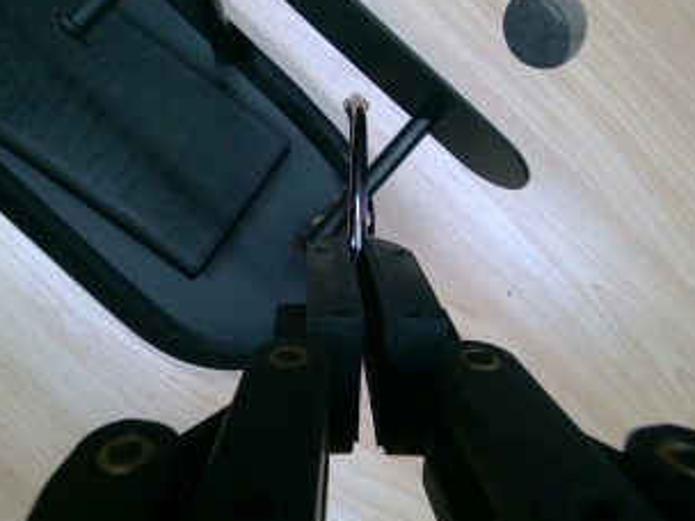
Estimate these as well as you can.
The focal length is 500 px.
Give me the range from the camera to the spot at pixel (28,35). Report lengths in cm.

26.6 cm

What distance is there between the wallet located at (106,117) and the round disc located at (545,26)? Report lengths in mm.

259 mm

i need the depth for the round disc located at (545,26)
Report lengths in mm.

297 mm

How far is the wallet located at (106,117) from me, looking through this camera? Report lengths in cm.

27.3 cm

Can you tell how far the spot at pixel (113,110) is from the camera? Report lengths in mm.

273 mm

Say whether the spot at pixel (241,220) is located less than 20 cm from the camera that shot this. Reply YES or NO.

NO

